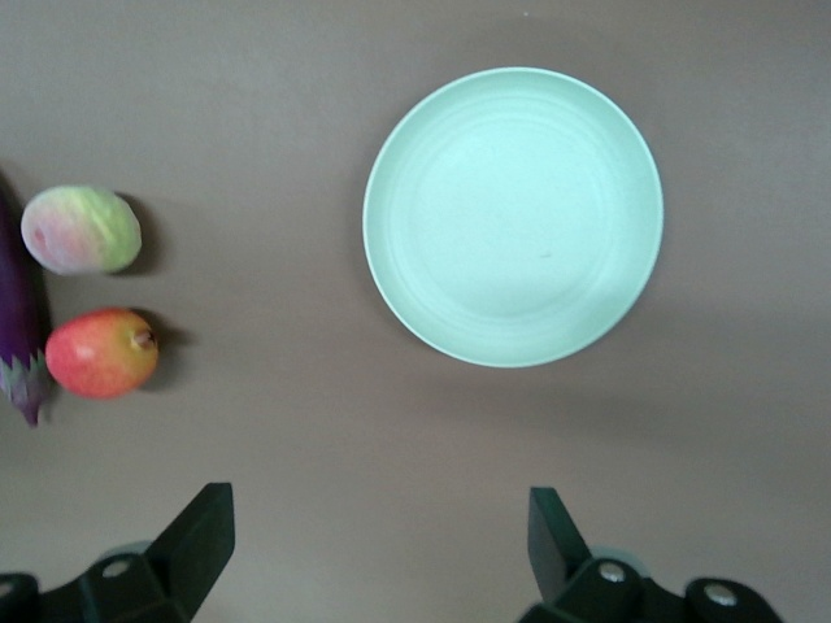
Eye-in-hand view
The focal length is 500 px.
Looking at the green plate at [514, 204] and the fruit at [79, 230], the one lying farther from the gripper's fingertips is the fruit.
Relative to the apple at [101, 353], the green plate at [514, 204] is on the right in the image.
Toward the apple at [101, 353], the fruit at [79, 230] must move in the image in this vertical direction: down.
